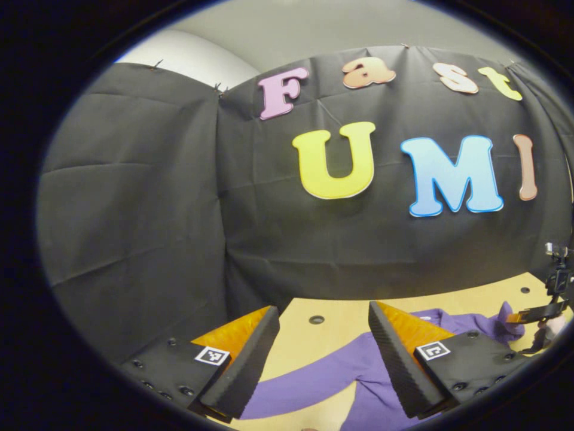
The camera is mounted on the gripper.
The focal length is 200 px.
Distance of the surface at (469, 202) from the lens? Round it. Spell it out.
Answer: Eighteen inches.
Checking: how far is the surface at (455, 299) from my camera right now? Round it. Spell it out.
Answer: Eighteen inches.
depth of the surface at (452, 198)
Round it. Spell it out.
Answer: Twenty inches.
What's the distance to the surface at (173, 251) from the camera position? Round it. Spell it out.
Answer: Thirty-two inches.
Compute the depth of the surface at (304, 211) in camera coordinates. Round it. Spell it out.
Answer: Thirty-three inches.
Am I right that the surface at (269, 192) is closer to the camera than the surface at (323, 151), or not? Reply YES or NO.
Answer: NO.
